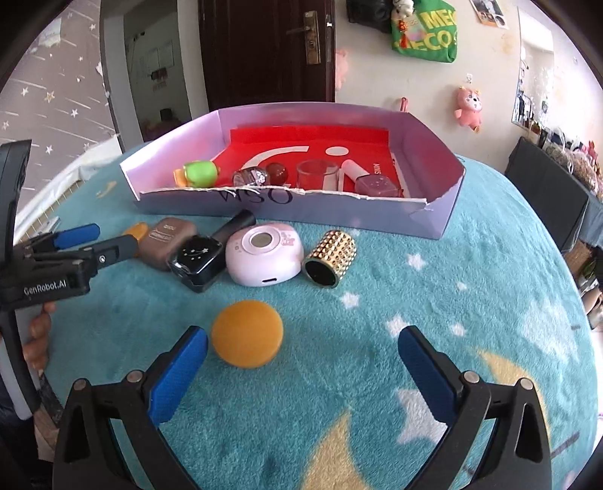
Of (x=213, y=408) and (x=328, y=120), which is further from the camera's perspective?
(x=328, y=120)

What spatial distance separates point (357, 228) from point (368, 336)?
92 millimetres

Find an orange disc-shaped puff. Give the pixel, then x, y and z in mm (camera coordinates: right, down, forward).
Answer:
[247,334], at (-26, 35, 106)

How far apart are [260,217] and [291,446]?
0.546ft

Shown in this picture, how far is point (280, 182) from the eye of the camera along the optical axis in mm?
218

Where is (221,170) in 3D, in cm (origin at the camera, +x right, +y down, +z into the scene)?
(-10.4, -11.7, 27.0)

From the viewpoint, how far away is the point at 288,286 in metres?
0.146

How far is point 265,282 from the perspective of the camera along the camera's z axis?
0.138 meters

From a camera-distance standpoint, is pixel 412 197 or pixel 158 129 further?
pixel 158 129

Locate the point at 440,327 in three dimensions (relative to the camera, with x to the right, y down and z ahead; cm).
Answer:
(8.4, 4.0, 11.8)

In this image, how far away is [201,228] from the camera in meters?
0.191

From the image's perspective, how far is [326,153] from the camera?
11.47 inches

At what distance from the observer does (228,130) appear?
0.334m

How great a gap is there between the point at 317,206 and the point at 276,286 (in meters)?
0.065

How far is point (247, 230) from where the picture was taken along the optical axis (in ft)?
0.486

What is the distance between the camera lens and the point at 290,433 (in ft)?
0.281

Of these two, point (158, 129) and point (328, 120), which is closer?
point (328, 120)

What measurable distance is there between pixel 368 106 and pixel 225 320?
13.00 inches
